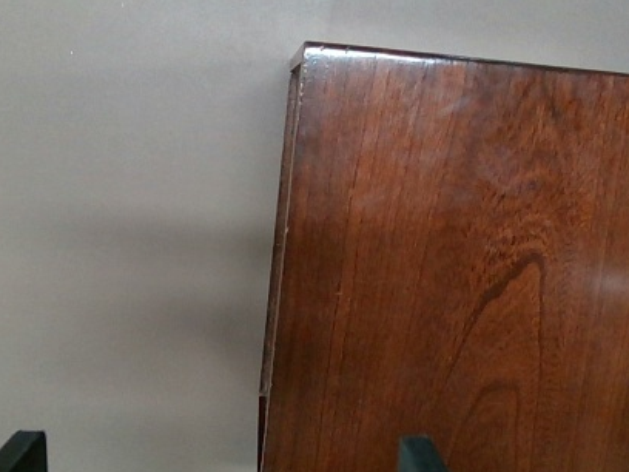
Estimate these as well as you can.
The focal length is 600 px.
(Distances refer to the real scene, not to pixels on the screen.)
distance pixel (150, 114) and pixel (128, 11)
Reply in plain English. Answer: I get 9.4 centimetres.
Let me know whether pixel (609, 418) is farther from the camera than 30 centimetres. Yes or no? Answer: Yes
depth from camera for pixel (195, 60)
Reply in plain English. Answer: I'd estimate 54.1 centimetres.
